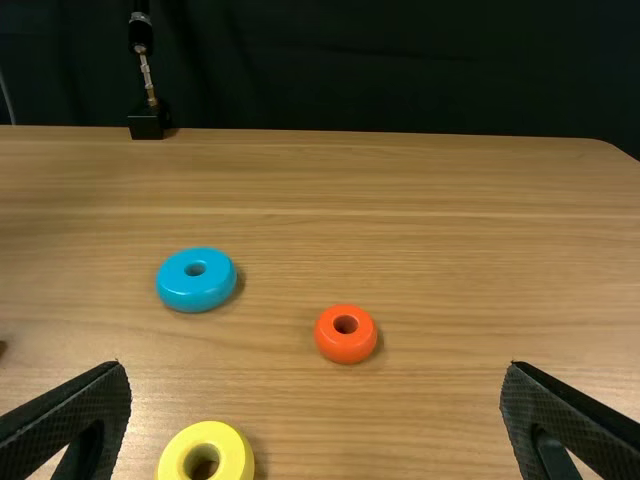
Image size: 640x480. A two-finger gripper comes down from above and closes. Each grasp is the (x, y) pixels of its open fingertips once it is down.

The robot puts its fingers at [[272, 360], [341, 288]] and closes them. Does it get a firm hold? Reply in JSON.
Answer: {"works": false, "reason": "slips"}

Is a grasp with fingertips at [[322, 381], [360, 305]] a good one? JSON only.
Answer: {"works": true}

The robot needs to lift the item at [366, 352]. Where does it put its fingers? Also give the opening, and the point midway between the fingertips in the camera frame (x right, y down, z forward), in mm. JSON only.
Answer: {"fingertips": [[299, 334], [390, 347]], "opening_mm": 64, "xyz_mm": [22, 70, 275]}

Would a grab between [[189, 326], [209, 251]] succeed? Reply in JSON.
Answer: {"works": true}

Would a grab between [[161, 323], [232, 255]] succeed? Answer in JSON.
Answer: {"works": true}

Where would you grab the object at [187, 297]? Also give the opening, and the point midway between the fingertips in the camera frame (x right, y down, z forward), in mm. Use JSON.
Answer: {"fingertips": [[144, 297], [249, 274]], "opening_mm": 84, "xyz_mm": [-94, 36, 316]}

